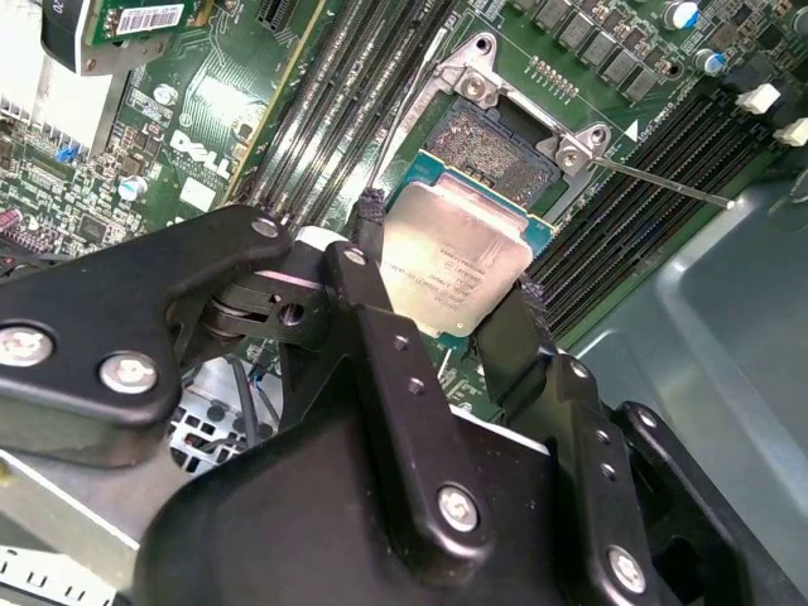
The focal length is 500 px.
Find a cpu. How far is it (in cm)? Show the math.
Position in the image: (470, 272)
Endpoints: (386, 213), (507, 291)
Span in pixels = √((507 - 386)² + (291 - 213)²) = 144 px
Actual span ≈ 4.3 cm
Distance = focal length × actual span / span in pixels = 500 × 4.3 / 144 = 14.9 cm
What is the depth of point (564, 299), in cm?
23.0
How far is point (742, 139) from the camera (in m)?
0.187
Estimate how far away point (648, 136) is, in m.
0.191
